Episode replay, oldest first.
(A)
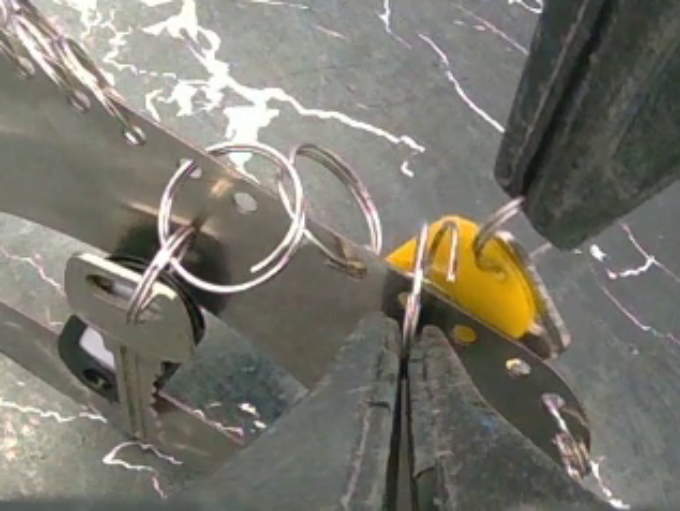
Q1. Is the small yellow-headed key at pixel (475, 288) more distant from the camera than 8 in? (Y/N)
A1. N.

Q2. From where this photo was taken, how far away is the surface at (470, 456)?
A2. Roughly 3.5 in.

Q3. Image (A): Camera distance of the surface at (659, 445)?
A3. It's 9.3 in away.

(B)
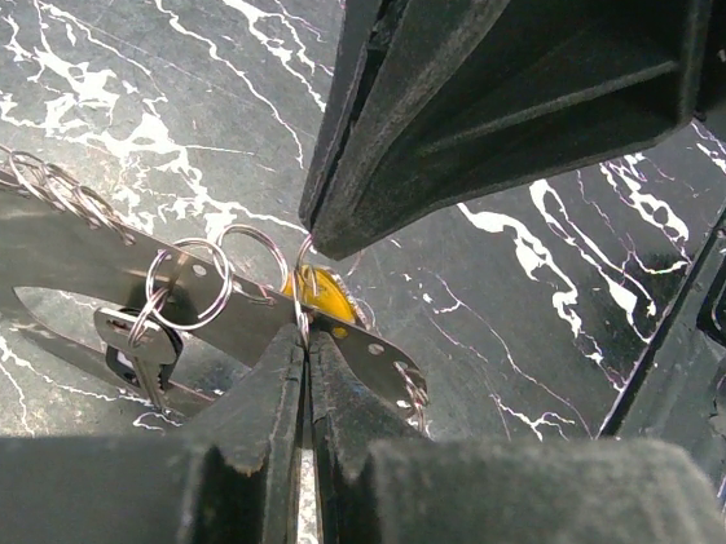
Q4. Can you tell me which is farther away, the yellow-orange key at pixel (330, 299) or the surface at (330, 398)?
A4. The yellow-orange key at pixel (330, 299) is further.

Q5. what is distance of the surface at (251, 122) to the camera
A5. About 10.3 in.

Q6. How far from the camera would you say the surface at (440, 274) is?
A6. Estimated at 10.7 in.

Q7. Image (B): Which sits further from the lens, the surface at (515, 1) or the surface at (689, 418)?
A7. Looks like the surface at (689, 418).

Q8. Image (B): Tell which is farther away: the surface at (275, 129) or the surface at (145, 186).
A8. It's the surface at (275, 129).

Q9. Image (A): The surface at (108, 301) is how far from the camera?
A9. Roughly 6.2 in.

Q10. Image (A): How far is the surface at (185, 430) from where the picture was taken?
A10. Looks like 7.7 in.

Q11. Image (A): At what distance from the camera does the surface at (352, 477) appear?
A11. Its depth is about 3.3 in.

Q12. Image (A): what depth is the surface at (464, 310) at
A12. Looks like 5.5 in.

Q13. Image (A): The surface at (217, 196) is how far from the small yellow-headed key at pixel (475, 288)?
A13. I get 1.6 in.

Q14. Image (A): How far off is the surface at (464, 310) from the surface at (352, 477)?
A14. Around 2.3 in.

